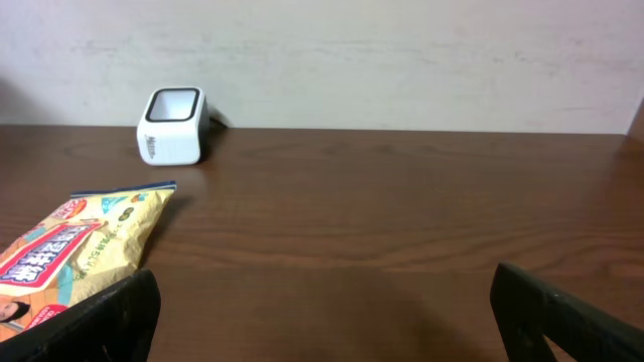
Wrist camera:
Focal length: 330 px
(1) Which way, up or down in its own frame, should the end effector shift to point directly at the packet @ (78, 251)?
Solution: It's down.
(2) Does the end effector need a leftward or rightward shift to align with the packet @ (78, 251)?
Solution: Pretty sure it's left.
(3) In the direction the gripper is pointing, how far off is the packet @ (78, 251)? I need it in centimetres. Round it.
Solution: Approximately 16 cm.
